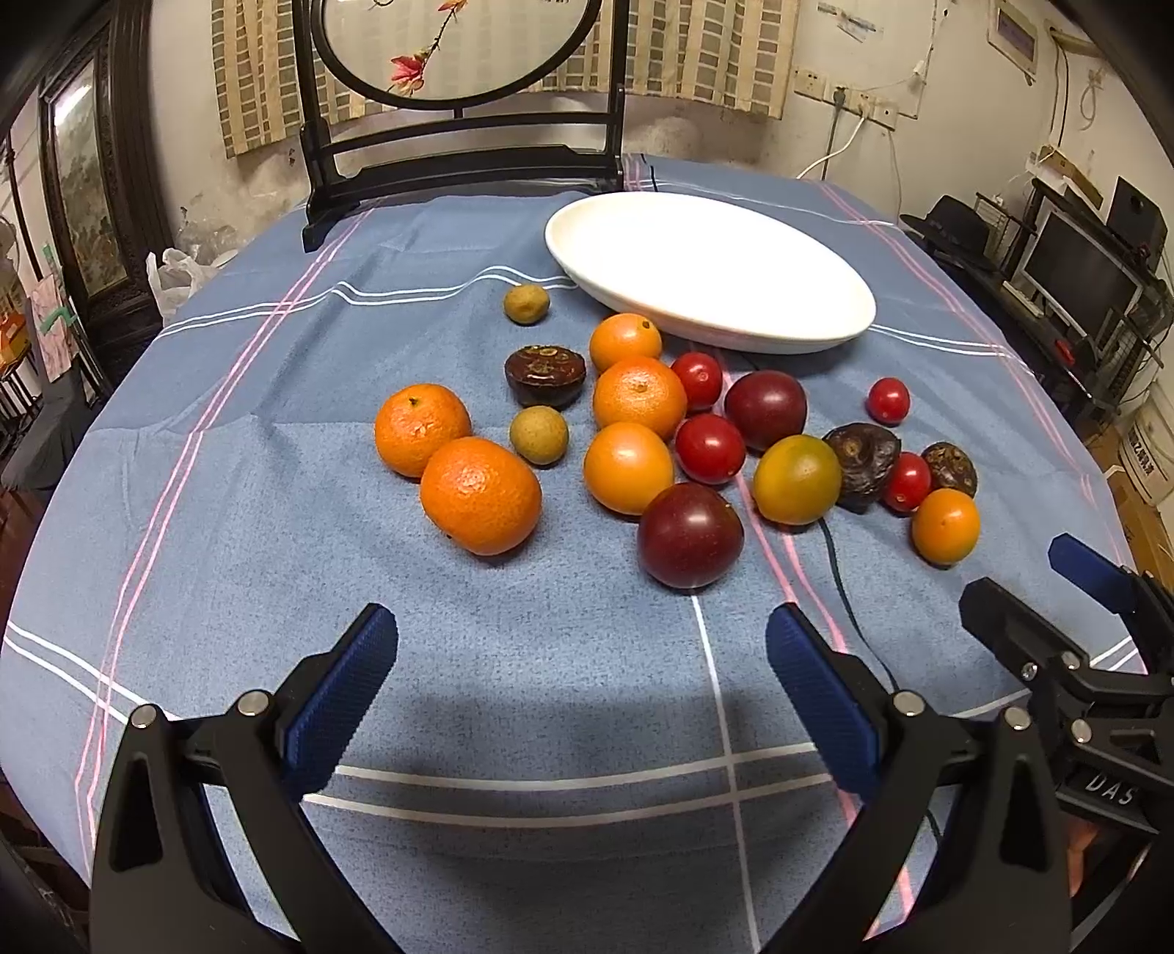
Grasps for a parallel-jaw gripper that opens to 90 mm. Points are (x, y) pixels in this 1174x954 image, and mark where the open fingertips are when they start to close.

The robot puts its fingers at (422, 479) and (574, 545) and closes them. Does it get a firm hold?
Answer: Yes

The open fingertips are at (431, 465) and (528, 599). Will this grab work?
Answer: Yes

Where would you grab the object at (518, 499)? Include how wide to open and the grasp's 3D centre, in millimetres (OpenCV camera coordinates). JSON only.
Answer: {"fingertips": [[406, 540], [566, 497]], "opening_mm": 65, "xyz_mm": [-36, 14, 171]}

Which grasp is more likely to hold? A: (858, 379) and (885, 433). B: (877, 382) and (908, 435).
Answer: B

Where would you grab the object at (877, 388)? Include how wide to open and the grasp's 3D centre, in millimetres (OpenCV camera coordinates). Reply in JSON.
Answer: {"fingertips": [[856, 384], [916, 431]], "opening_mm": 50, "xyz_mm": [189, -47, 230]}

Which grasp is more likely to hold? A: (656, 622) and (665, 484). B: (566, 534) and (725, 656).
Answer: A

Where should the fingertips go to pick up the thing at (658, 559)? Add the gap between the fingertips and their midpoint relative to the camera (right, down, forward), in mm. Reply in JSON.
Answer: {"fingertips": [[614, 517], [754, 583]], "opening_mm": 60, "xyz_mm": [40, 26, 168]}

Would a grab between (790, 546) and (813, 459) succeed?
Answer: Yes

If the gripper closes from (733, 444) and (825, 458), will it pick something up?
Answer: No

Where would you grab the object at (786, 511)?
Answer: [[740, 501], [839, 513]]

